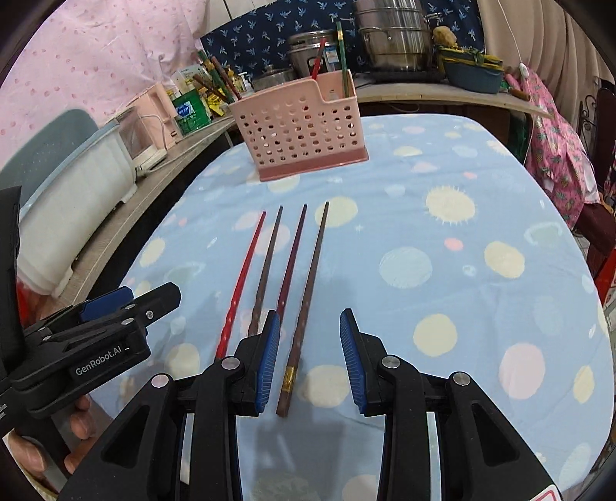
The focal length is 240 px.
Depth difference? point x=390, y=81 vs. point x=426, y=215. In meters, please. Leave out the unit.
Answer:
0.407
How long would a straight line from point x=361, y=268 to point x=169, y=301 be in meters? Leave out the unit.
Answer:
0.163
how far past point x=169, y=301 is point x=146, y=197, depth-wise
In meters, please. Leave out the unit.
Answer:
0.242
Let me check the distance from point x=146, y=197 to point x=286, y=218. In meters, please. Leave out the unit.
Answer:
0.311
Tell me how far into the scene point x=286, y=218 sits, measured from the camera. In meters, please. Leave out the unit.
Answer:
0.297
